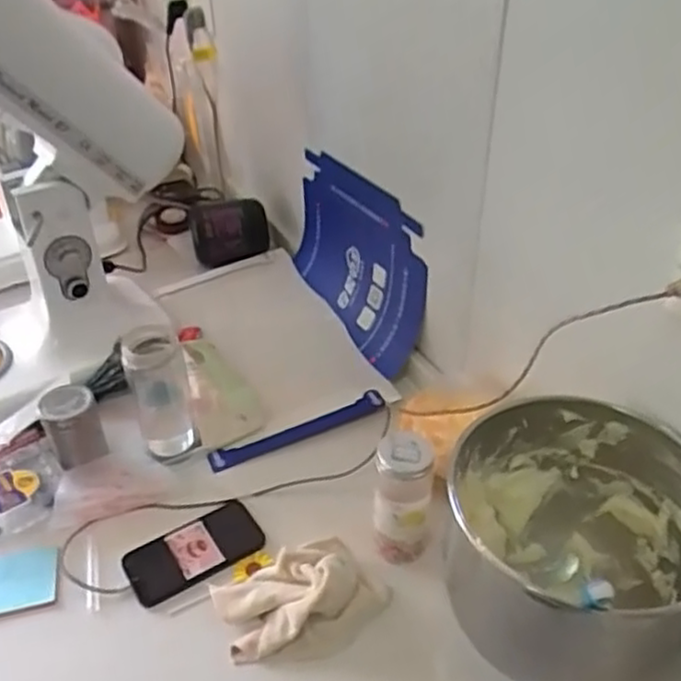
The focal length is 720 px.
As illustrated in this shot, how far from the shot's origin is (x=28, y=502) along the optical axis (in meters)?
0.822

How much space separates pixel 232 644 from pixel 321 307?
0.578 meters

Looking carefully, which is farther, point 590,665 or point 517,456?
point 517,456

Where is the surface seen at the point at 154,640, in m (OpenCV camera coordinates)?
(-0.188, 0.301, 0.724)

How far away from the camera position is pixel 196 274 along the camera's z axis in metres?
1.242

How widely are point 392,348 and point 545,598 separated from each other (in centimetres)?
52.5

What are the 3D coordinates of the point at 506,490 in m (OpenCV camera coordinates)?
(0.173, 0.156, 0.750)

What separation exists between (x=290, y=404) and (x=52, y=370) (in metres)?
0.326

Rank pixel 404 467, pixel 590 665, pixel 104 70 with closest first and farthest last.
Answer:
pixel 590 665 → pixel 404 467 → pixel 104 70

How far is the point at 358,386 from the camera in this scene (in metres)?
1.004

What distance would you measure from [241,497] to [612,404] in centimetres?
44.5

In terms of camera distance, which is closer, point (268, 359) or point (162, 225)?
point (268, 359)

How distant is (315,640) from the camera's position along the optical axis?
2.328 ft

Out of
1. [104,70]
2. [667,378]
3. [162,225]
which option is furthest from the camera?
[162,225]

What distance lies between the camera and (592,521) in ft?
2.479

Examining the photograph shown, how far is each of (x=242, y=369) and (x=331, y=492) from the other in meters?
0.309

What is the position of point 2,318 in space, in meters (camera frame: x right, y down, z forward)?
(-0.527, -0.034, 1.122)

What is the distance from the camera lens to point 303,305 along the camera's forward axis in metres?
1.187

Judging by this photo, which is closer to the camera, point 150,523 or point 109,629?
point 109,629

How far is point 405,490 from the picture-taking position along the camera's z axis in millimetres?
724

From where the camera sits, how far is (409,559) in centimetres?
80.0

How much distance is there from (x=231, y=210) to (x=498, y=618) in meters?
0.851

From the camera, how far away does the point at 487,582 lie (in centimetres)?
61.9
